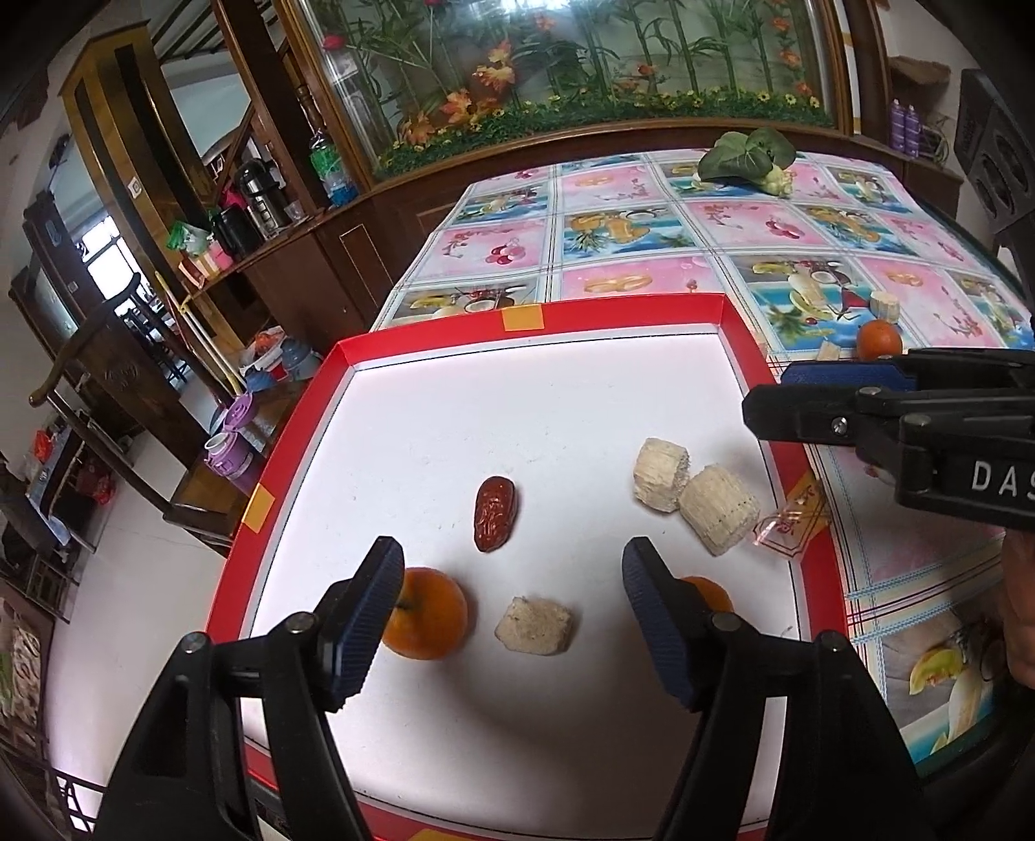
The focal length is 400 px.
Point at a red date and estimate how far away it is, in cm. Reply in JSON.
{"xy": [497, 495], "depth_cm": 16.2}
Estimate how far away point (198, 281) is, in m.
1.310
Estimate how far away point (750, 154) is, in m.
0.333
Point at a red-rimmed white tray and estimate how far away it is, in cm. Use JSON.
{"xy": [483, 742], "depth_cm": 11.2}
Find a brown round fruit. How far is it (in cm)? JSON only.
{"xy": [425, 626], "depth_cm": 12.1}
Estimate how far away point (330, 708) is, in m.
0.060
